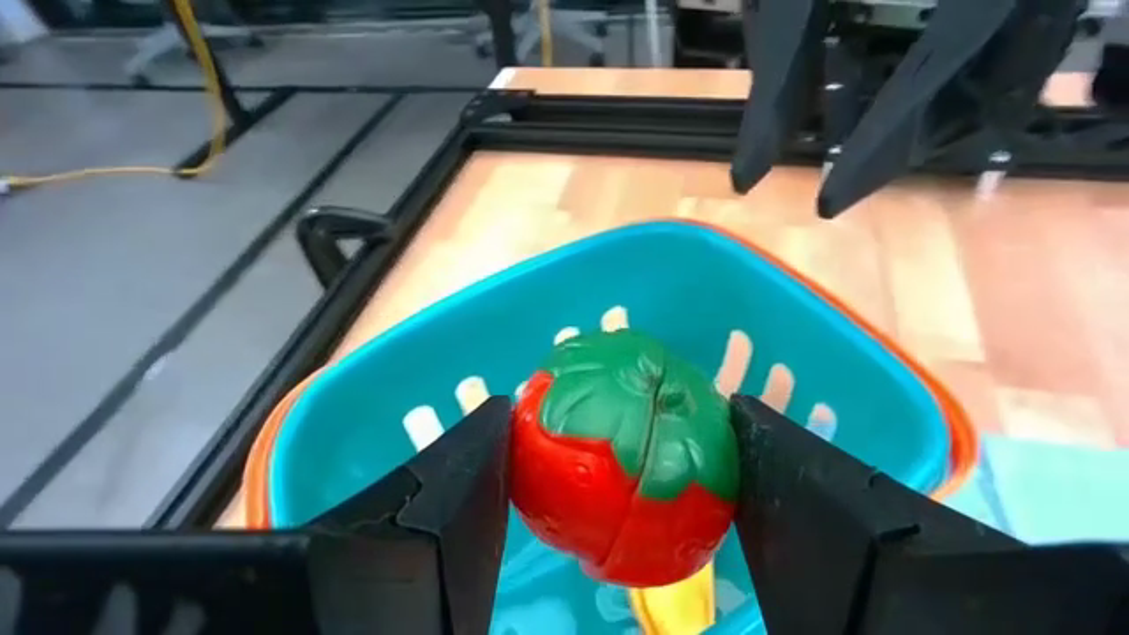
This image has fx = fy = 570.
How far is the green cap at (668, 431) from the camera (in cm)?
9.3
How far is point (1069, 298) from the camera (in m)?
0.33
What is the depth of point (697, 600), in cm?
22.0
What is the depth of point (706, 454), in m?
0.09
